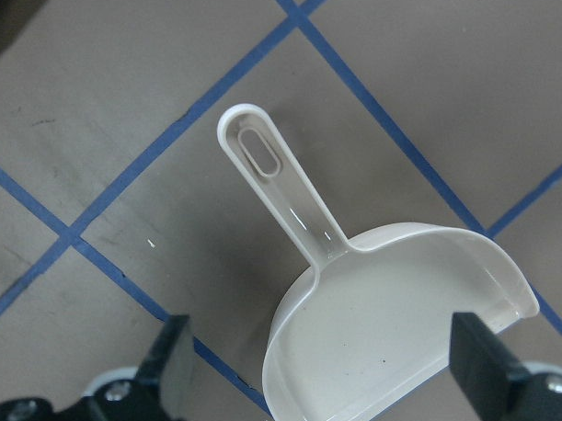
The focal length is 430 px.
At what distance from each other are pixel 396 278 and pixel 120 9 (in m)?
0.294

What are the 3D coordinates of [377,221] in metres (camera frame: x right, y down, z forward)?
(0.079, 0.009, 0.349)

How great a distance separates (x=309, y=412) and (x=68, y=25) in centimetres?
35.9

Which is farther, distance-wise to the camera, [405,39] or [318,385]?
[318,385]

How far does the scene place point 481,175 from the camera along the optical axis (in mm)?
348

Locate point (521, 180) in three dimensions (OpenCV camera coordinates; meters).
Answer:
(0.199, -0.025, 0.351)

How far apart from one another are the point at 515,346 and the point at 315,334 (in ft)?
0.601

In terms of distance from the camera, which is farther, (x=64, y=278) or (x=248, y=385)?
(x=248, y=385)

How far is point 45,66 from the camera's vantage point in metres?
0.309

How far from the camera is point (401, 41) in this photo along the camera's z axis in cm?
32.4

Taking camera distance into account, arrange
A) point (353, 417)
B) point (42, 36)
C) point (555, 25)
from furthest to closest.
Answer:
point (353, 417) > point (555, 25) > point (42, 36)

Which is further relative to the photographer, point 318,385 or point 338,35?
point 318,385

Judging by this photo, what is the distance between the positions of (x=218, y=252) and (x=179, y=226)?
1.44 inches

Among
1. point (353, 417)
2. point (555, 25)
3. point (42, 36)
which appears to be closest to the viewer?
point (42, 36)

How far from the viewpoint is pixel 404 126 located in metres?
0.336

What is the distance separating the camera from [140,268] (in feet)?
1.124

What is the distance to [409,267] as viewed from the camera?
35.5 cm

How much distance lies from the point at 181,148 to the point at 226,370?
7.46 inches

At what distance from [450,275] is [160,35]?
0.968ft

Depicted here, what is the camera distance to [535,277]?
1.210 ft

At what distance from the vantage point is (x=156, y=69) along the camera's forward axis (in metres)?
0.315

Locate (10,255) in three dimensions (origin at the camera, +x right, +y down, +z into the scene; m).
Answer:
(-0.208, 0.034, 0.333)

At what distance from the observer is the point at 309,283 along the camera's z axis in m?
0.342
